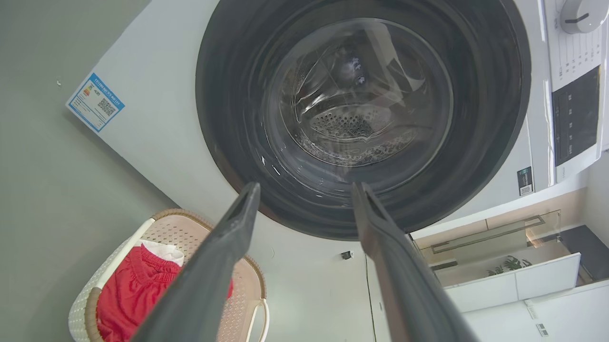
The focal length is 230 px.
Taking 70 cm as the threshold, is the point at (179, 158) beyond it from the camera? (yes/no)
No.

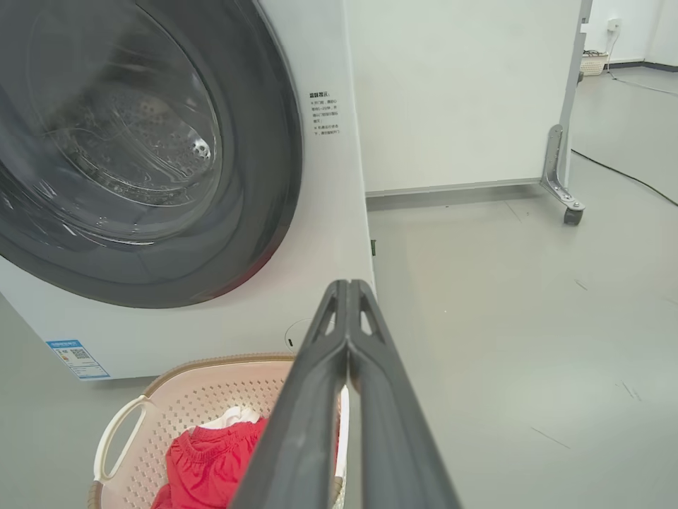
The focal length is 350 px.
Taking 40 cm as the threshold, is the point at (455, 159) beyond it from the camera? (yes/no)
Yes.

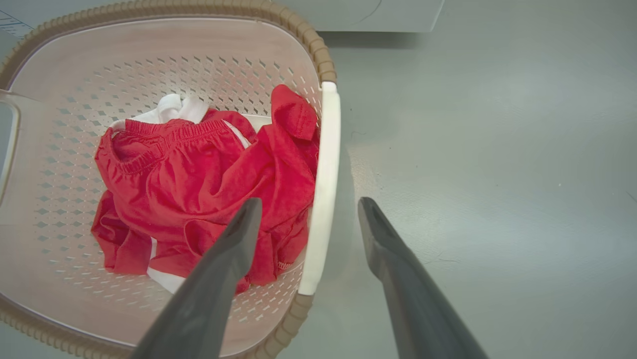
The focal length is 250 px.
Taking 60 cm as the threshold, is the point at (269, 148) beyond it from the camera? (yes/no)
No.

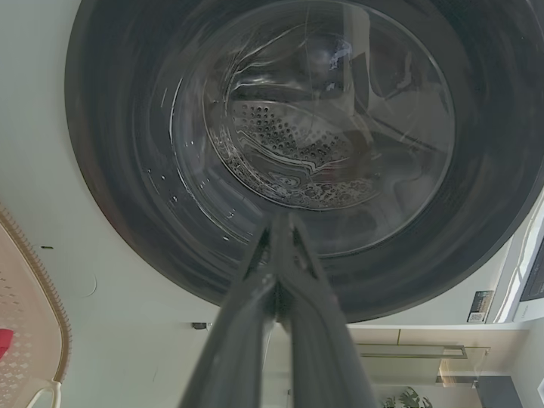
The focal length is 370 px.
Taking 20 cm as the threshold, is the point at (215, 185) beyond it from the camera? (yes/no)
Yes.

